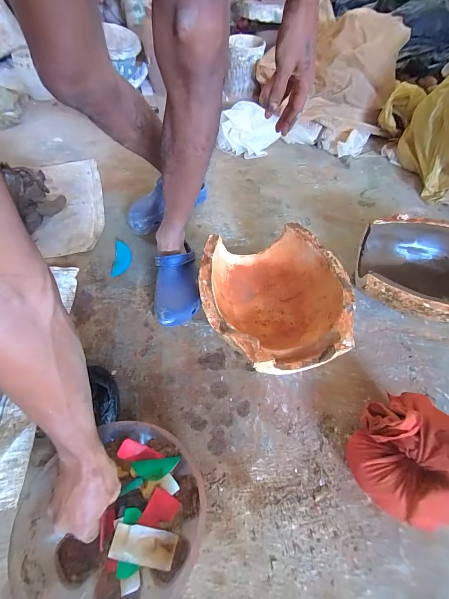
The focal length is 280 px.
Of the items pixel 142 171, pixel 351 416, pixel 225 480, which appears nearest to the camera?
pixel 225 480

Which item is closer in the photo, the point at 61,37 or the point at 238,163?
the point at 61,37

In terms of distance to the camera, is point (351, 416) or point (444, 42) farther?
point (444, 42)

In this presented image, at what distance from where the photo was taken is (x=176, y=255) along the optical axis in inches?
26.08

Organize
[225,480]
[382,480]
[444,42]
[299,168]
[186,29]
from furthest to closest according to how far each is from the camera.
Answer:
[444,42]
[299,168]
[225,480]
[382,480]
[186,29]

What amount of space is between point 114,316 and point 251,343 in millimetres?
373

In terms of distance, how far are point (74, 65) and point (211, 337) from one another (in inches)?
21.06

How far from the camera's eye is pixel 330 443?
20.75 inches

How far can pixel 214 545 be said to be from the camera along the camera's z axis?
17.17 inches

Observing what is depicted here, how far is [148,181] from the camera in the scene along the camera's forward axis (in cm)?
98.1

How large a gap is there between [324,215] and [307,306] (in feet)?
1.394

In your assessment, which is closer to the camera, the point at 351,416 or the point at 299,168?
the point at 351,416

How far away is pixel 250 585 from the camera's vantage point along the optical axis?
410 millimetres

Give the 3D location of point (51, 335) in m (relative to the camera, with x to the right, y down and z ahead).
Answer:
(-0.172, 0.037, 0.276)

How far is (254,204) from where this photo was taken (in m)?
0.954

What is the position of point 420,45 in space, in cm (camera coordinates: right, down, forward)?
(99.6, -128.4, 146.0)

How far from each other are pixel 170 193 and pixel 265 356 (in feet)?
1.204

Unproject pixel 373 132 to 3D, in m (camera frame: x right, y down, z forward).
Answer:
(0.604, -0.672, 1.150)

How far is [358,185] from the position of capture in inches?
40.00

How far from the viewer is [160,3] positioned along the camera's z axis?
0.336 metres

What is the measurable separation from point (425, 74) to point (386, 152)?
71.6 centimetres

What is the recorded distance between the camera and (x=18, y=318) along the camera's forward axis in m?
0.247

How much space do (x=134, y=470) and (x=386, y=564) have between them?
17.21 inches
